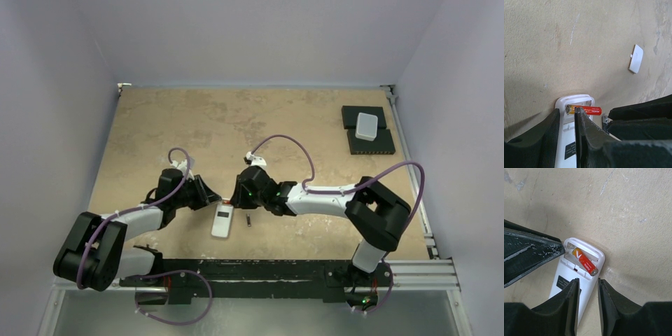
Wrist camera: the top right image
By how much, and which way, is the small flat white cover near (636, 63) off to the side of the gripper? Roughly is fine. Tell me briefly.

Just about 12 cm right.

how much further forward from the jaw tips to the small flat white cover near (636, 63)
Roughly is fine. Answer in a sentence.

That'd be 14 cm.

